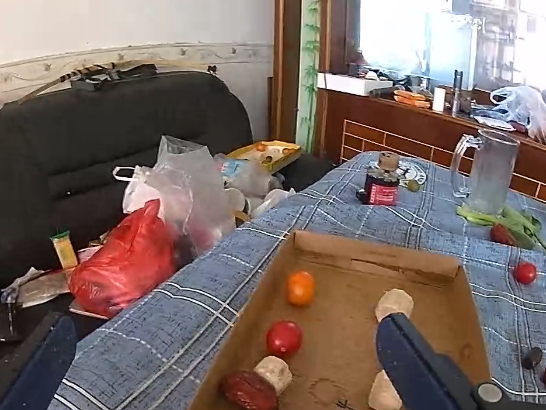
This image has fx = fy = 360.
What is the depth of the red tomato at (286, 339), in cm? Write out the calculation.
Real size ≈ 2.9 cm
Edge pixels: (265, 339), (302, 339)
Size in pixels = 302 - 265 = 37 px
Distance from the camera = focal length × real size / size in pixels = 360 × 2.9 / 37 = 28.2 cm
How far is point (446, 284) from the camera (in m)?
0.34
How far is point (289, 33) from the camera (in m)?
1.46
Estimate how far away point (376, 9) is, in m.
1.26
